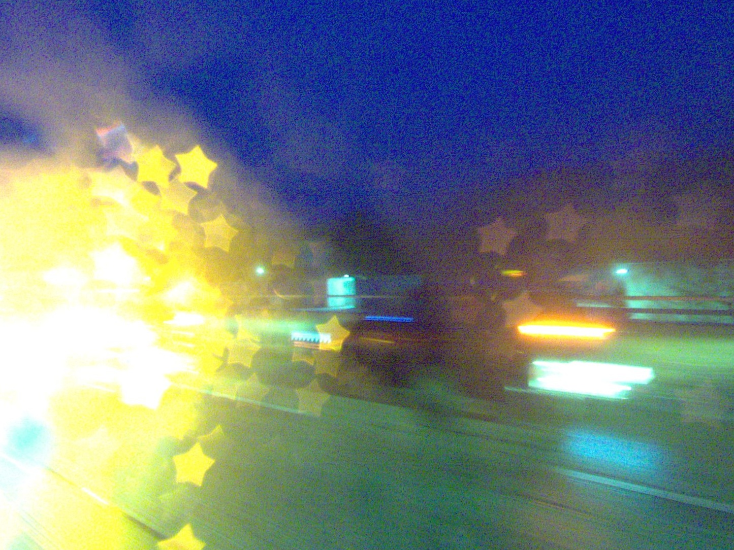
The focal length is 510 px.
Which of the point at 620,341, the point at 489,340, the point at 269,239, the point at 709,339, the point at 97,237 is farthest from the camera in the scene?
the point at 269,239

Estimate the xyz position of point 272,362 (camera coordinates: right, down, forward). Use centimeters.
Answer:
(-211, 190, 1118)

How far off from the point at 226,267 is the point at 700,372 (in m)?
77.2

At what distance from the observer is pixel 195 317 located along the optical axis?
21.7 ft

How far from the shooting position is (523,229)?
3880 cm

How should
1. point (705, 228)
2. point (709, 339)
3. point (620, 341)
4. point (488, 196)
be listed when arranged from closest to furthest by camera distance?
1. point (620, 341)
2. point (709, 339)
3. point (705, 228)
4. point (488, 196)

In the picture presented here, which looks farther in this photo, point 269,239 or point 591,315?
point 269,239

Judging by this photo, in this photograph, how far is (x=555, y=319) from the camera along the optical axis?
4.89 metres

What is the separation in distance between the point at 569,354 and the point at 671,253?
1809 inches

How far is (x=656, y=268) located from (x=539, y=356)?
159 feet

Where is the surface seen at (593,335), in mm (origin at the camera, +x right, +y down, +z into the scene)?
(2072, 542, 4719)

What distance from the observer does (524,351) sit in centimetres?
497

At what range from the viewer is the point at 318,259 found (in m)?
67.2

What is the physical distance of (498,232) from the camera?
133ft

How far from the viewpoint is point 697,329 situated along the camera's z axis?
6344mm

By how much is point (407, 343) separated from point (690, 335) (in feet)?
11.9

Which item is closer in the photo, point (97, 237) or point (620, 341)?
point (620, 341)

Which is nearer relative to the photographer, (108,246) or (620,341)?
(620,341)

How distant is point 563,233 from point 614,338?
35.4m

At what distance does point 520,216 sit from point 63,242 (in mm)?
31115

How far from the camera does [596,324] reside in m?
4.70

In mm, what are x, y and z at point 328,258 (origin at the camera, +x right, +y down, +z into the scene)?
(-5347, -2247, 68901)

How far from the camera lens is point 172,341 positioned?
6146mm
